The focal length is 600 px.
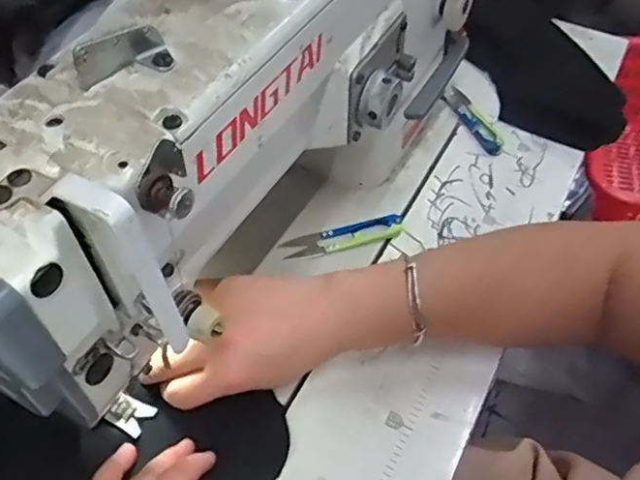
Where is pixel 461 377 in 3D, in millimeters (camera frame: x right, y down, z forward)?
(101, 98, 428)

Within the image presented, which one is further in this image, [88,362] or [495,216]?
[495,216]

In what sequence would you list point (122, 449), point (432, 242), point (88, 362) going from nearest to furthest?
point (88, 362), point (122, 449), point (432, 242)

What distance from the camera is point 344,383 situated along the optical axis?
0.42 m

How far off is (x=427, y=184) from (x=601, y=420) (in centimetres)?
78.5

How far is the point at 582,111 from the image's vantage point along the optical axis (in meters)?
0.55

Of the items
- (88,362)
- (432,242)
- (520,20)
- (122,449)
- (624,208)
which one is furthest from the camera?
(624,208)

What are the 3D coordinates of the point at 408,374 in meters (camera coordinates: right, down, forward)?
(0.063, 0.096, 0.431)

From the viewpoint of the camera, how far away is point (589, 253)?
360 mm

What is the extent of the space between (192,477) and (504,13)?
21.09 inches

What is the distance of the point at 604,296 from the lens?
1.146ft

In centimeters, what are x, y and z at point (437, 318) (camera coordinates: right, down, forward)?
(7.6, 5.1, 39.0)

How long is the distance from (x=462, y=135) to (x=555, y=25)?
187mm

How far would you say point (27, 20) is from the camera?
1.30m

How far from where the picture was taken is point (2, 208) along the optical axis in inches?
8.77

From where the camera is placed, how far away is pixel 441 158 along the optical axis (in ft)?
1.83

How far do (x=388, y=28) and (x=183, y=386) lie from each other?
265mm

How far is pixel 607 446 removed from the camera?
108.6cm

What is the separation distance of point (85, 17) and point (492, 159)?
1176mm

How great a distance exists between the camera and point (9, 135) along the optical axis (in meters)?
0.25

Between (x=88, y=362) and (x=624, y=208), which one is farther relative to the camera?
(x=624, y=208)

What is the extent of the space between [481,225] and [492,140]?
0.10 metres

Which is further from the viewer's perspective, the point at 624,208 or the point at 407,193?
the point at 624,208
